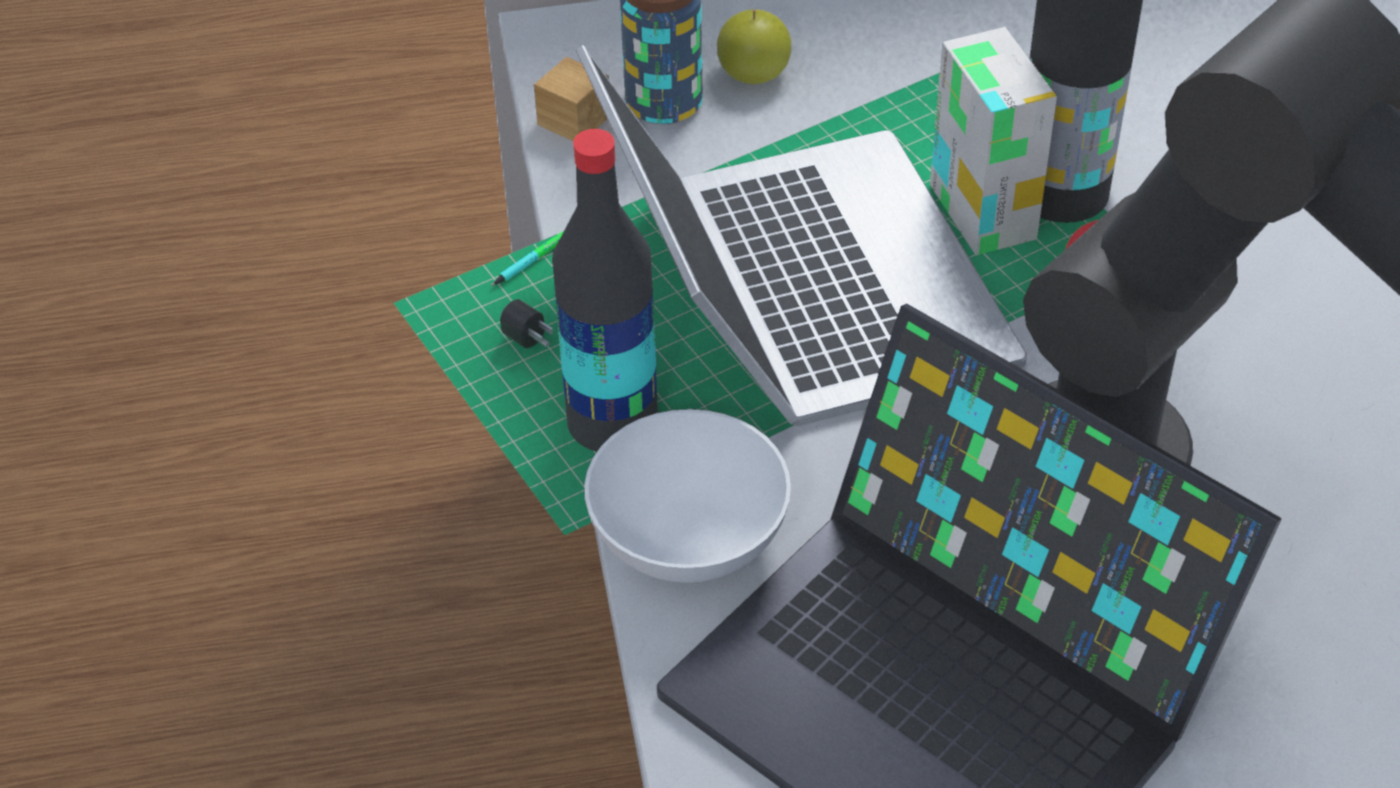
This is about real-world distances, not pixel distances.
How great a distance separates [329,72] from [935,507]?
1852mm

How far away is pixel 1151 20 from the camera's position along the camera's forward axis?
2.109 meters

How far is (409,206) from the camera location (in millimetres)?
2997

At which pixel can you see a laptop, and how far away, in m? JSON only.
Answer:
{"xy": [982, 595], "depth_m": 1.598}

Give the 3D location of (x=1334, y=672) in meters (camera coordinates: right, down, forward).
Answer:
(0.473, 0.207, 1.578)

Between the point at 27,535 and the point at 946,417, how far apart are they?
144.9 cm

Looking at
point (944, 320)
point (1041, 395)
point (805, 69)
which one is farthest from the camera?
point (805, 69)

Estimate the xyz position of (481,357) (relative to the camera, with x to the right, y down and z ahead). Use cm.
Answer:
(-18.7, -3.1, 180.9)

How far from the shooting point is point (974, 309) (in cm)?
182.3

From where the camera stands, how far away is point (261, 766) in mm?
2372

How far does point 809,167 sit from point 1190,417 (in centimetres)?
42.8

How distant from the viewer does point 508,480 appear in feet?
8.697

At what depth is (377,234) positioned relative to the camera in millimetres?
2958

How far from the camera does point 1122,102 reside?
6.016 feet

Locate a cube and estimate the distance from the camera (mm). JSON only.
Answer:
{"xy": [567, 100], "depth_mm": 1962}

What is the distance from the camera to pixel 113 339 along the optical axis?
282.7cm

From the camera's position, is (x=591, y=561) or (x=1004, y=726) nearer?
(x=1004, y=726)

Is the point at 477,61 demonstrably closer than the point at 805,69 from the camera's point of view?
No

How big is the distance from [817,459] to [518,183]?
765 mm
